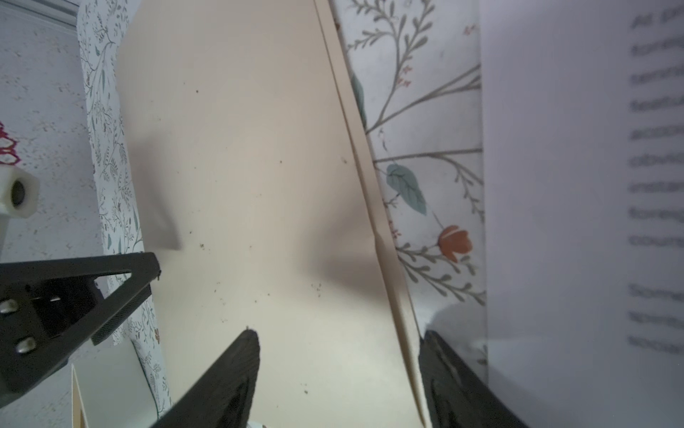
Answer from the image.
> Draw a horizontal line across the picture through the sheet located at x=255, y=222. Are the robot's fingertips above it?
No.
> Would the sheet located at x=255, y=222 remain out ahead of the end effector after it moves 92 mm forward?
No.
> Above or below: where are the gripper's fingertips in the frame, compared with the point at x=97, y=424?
Above.
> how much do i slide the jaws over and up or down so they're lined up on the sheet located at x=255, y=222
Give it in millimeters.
Left by 47 mm, then up by 18 mm.
